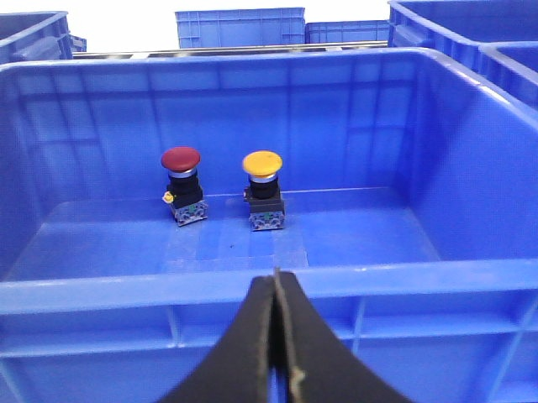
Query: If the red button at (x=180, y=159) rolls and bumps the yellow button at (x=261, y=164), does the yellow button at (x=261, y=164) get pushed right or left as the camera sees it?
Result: right
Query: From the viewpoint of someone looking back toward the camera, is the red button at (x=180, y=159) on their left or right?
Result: right
